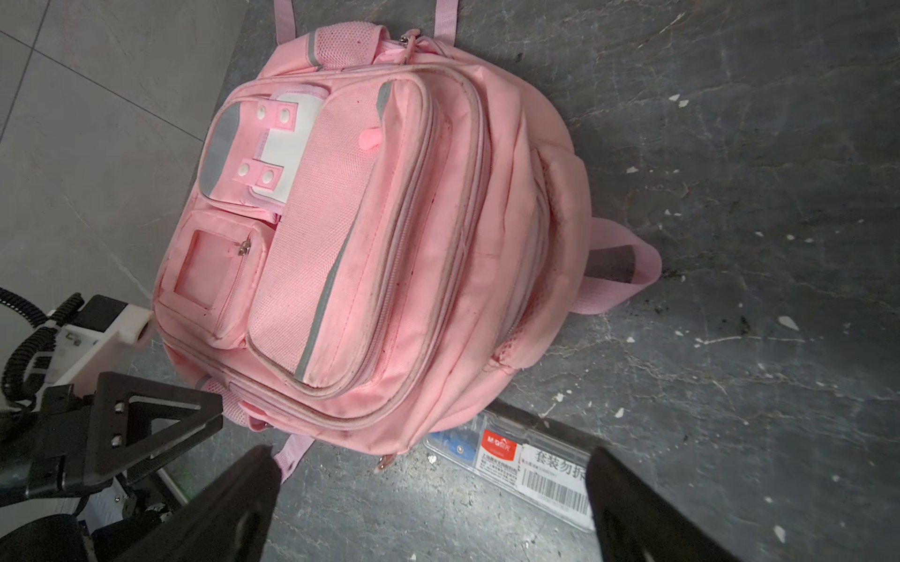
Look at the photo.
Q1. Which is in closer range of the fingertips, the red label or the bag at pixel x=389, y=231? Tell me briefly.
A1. The bag, it's closer.

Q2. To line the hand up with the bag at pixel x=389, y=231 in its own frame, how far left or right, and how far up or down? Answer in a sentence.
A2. It's 22 mm left and 29 mm up in the gripper's frame.

